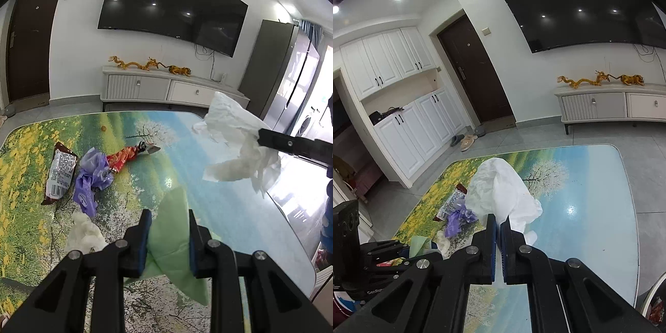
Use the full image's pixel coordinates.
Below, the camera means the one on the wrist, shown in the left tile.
depth from camera for the red wrapper at pixel (122, 160)
Roughly is fine. Don't use digits.
Two hundred fifty millimetres
Depth to the pale green sheet at pixel (170, 241), please. Roughly is fine. Don't use digits.
Eighty-seven millimetres
Distance of the purple bag at pixel (91, 177) relative to the brown snack wrapper at pixel (60, 174)? Roughly is fine. Don't use digits.
Fifty millimetres
farther from camera: the surface at (122, 125) or the crumpled white tissue at pixel (84, 230)?
The surface at (122, 125)
Camera-to-white TV cabinet at pixel (170, 87) range? Roughly is fine. Don't use digits.
One thousand four hundred thirty-six millimetres
Find which of the picture-printed table at pixel (234, 218) and the brown snack wrapper at pixel (60, 174) lies farther from the camera.
The picture-printed table
Taking depth into account, what's the distance between the white TV cabinet at pixel (170, 87) and the picture-printed table at pixel (234, 218)? Roughly is fine. Don't use digits.
One thousand four hundred ninety millimetres
